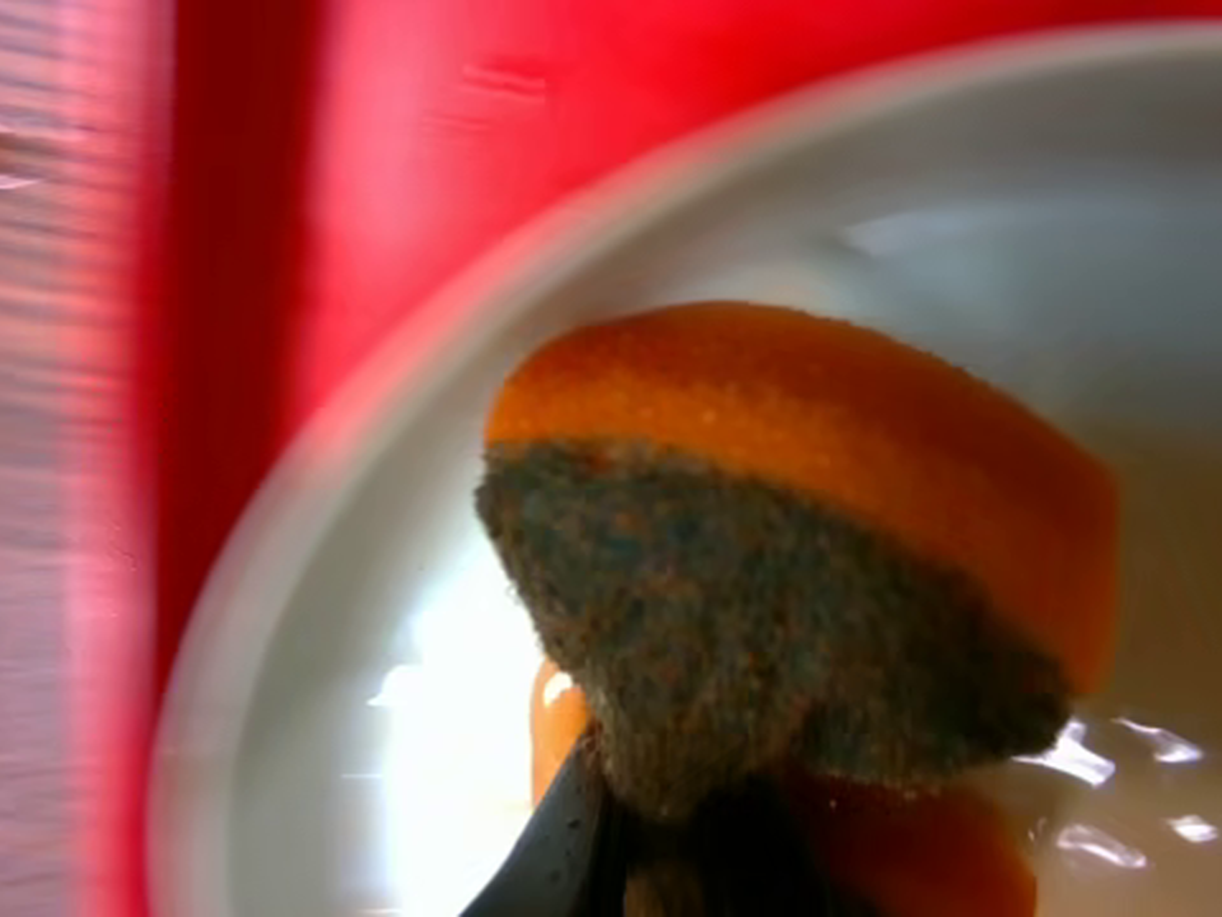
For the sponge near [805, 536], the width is 6.6 centimeters.
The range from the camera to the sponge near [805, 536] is 8.2 centimeters.
